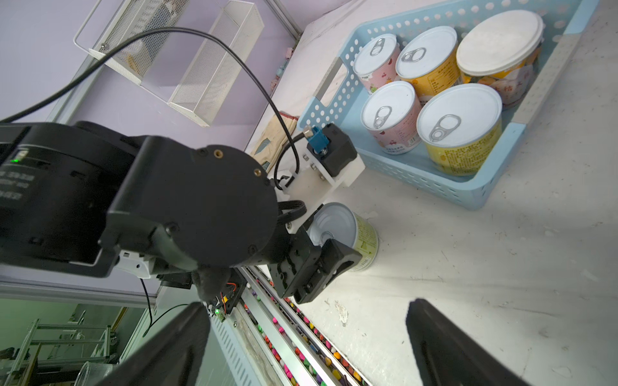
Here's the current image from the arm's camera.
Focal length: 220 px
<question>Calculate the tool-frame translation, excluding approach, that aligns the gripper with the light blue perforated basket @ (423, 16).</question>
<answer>right by 6.4 in and up by 6.0 in</answer>
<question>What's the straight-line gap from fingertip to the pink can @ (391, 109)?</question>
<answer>about 10.8 in</answer>
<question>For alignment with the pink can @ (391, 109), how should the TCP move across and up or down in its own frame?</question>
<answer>right by 4.5 in and up by 1.8 in</answer>
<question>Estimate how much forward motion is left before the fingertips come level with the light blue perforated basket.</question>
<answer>about 12.1 in</answer>
